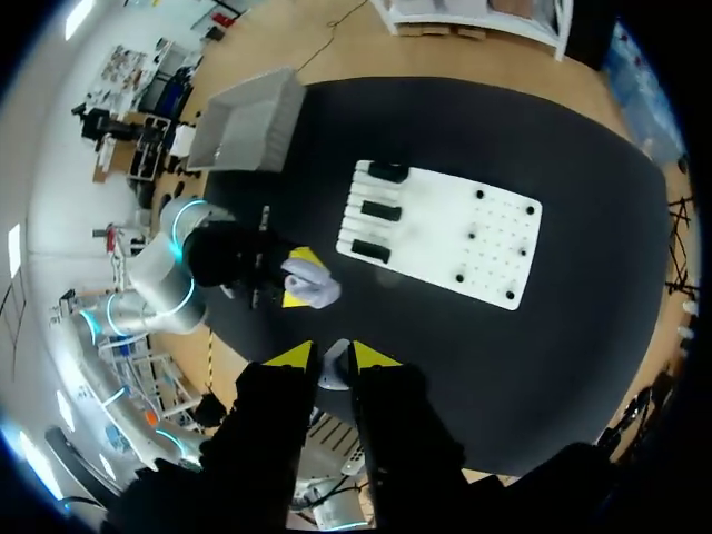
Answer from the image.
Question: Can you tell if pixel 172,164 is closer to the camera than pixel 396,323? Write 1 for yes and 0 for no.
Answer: 0

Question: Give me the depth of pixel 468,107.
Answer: Roughly 275 mm.

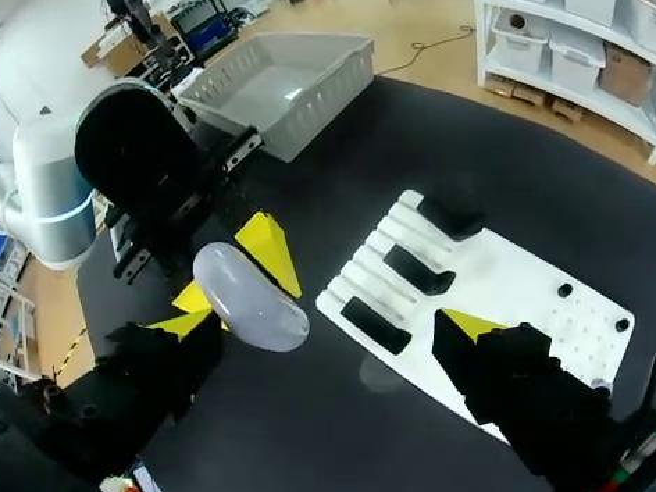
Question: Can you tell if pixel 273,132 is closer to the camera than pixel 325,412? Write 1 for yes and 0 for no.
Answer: 0

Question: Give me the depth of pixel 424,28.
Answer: Roughly 1796 mm.

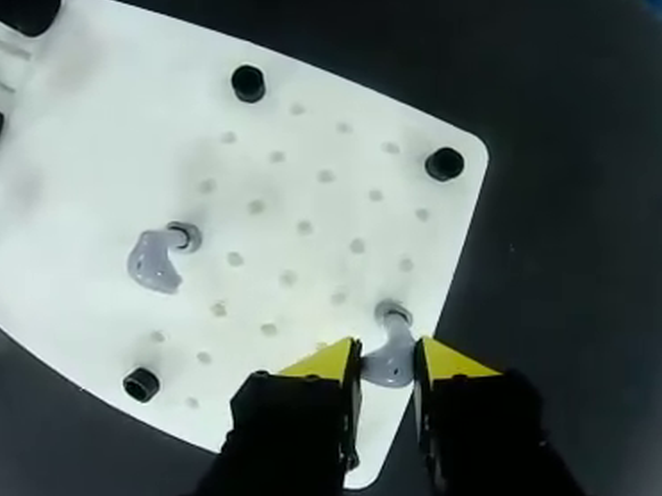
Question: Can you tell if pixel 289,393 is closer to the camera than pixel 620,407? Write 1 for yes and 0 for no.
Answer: 1

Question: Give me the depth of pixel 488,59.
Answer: Roughly 148 mm.

